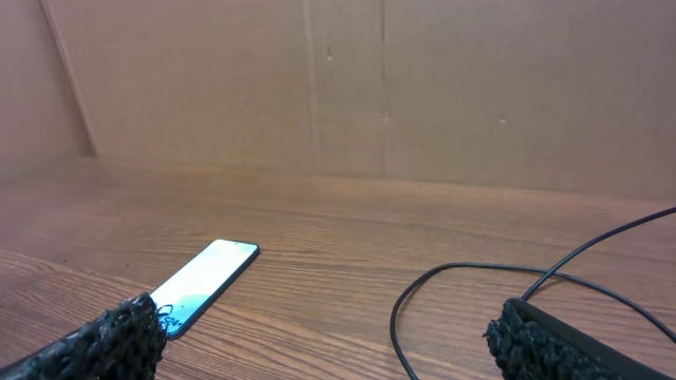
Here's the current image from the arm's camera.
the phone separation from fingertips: 34.1 cm
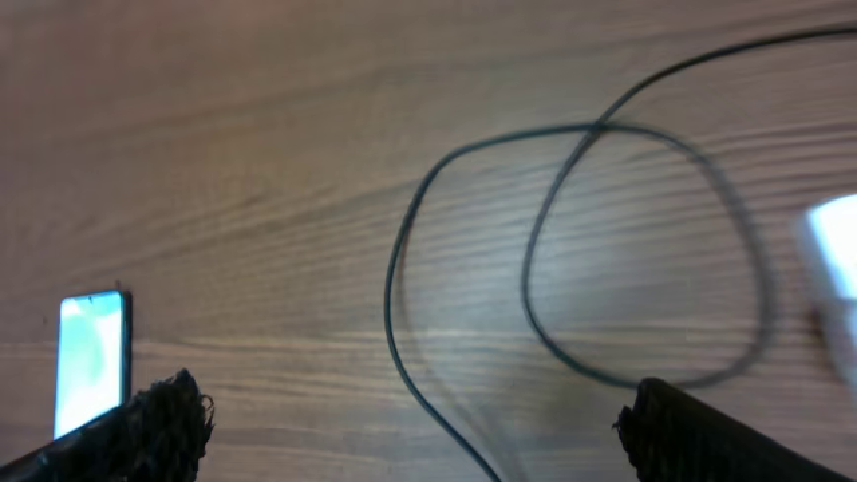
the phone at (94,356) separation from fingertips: 42.0 cm
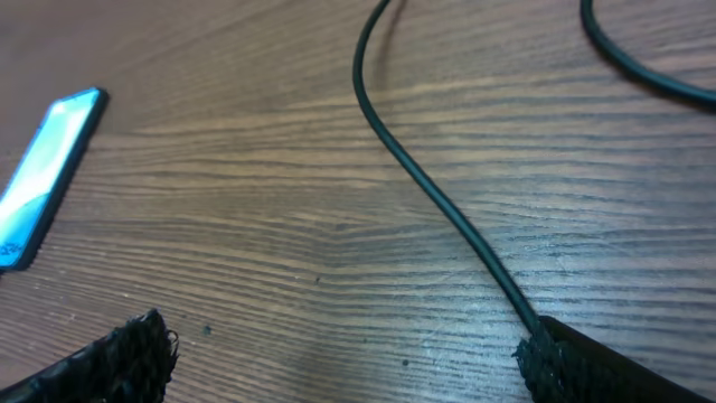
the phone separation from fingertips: 31.5 cm
